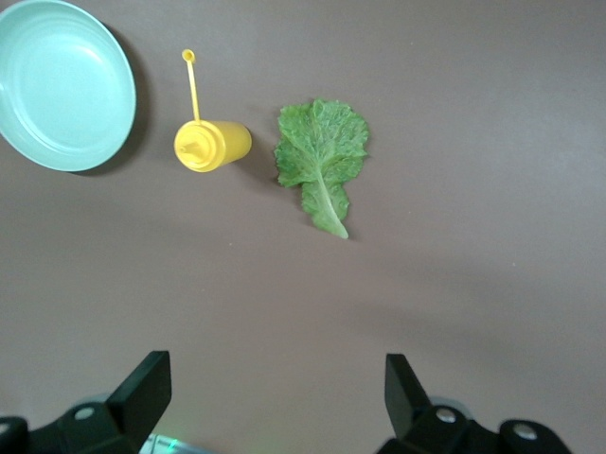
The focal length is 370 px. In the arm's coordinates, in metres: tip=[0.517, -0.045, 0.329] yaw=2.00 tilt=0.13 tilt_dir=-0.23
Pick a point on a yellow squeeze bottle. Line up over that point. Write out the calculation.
Yellow squeeze bottle: pixel (206, 146)
Where the gripper would land: (314, 221)
Offset right in the image: about -0.088 m
Offset up in the image: about 0.095 m
Image right, in the arm's axes = (cos(yaw), sin(yaw)) = (cos(2.00), sin(2.00)) = (-0.416, 0.909)
Image up, in the arm's axes = (-sin(yaw), cos(yaw)) = (-0.909, -0.416)
Move = offset right * image right + offset up * image up = -0.088 * (-0.416, 0.909) + 0.095 * (-0.909, -0.416) = (-0.050, -0.120) m
New position = tip + move = (0.517, -0.045) + (-0.050, -0.120) = (0.467, -0.165) m
Distance to move = sqrt((-0.050)^2 + (-0.120)^2) = 0.130 m
Lined up before moving (within 0.02 m)? 0.130 >= 0.02, so no
